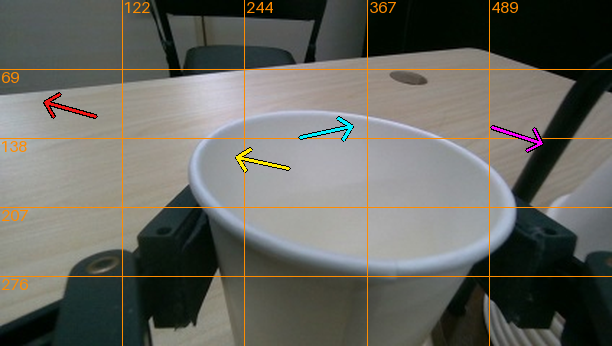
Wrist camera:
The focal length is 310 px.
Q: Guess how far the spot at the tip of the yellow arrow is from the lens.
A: I'd estimate 85 mm.
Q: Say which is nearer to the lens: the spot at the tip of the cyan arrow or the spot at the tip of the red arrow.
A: The spot at the tip of the cyan arrow is in front.
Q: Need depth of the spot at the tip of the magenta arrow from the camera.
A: About 87 mm.
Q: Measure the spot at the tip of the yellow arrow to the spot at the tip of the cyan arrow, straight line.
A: Straight line: 38 mm.
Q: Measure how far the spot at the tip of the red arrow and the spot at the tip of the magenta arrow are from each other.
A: Just about 359 mm.
